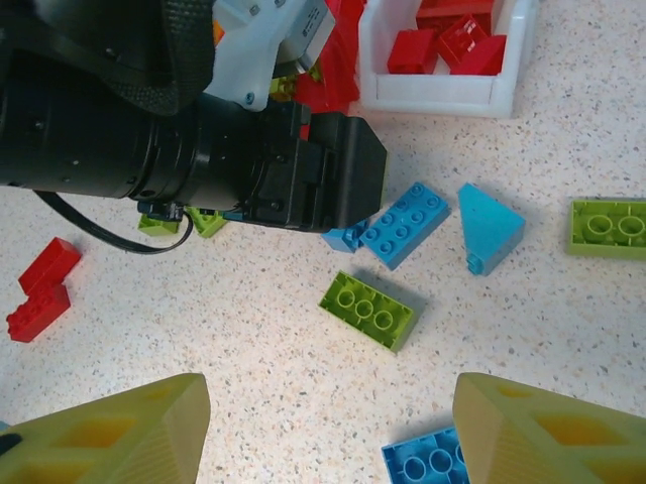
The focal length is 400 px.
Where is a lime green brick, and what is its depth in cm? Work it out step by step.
Position in the image: (368, 310)
Endpoints: (331, 284), (409, 333)
Span in pixels = sqrt((409 - 331)^2 + (333 - 284)^2) = 92 px
True span: about 6.6 cm
Distance from the camera = focal length * true span / span in pixels = 400 * 6.6 / 92 = 28.7 cm
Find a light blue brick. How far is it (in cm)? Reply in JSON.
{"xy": [429, 467], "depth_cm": 23.0}
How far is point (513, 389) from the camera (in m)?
0.080
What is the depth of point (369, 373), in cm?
28.1
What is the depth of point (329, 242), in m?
0.313
